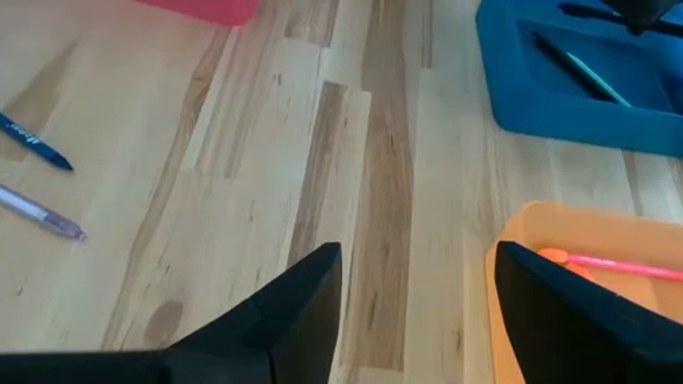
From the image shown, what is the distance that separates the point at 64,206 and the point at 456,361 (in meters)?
0.280

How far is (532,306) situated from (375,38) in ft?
1.271

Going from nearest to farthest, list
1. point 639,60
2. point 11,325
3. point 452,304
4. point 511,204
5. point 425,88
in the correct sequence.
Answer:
1. point 11,325
2. point 452,304
3. point 511,204
4. point 425,88
5. point 639,60

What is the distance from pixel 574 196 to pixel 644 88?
0.209 meters

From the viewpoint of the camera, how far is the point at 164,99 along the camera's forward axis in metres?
0.350

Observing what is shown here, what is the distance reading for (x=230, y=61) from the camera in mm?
380

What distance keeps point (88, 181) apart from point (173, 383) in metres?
0.313

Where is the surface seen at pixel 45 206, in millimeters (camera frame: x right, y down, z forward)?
(-188, 9, 296)

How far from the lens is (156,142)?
13.07 inches

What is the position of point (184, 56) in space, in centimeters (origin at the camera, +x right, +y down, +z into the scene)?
(-12.8, -11.3, 37.3)

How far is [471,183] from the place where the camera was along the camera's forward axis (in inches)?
14.62

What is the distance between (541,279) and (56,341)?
27.8 centimetres

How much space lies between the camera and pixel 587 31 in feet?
1.645

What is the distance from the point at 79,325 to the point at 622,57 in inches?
23.41

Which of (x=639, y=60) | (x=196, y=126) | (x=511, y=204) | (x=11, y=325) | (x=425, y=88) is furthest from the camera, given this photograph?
(x=639, y=60)

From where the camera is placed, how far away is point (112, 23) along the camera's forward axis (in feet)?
1.226

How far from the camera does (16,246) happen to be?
0.925ft

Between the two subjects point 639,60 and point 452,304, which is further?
point 639,60

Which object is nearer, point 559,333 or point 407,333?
point 559,333

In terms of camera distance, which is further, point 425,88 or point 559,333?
point 425,88

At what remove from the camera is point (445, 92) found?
1.359 feet

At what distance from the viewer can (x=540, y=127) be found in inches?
15.59

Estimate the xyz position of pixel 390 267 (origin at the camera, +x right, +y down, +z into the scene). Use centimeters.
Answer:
(3.7, 5.5, 32.1)
